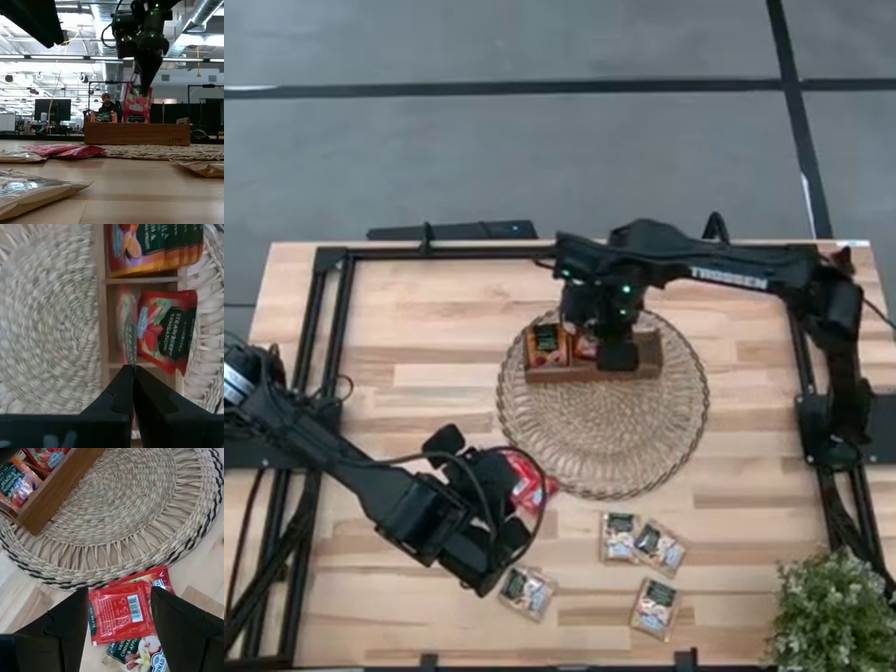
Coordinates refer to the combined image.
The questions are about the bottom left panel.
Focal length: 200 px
Operator: Would the red sachet at (117,615) remain out ahead of the end effector after it moves 20 cm forward?
Robot: no
Operator: For the gripper to line up with the red sachet at (117,615), what vertical move in the gripper's own frame is needed? In centimeters, please.
Robot: 9 down
